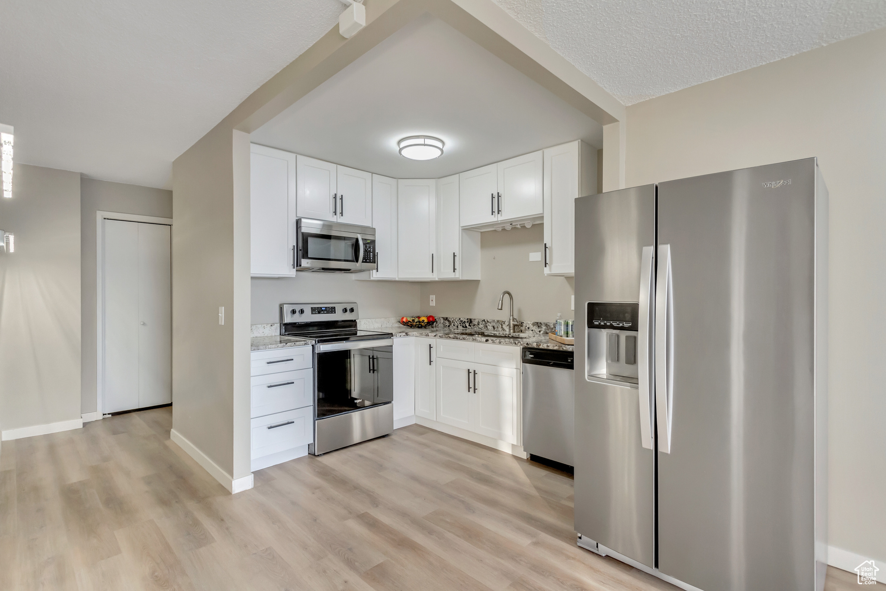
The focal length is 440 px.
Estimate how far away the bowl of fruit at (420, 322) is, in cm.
467.6
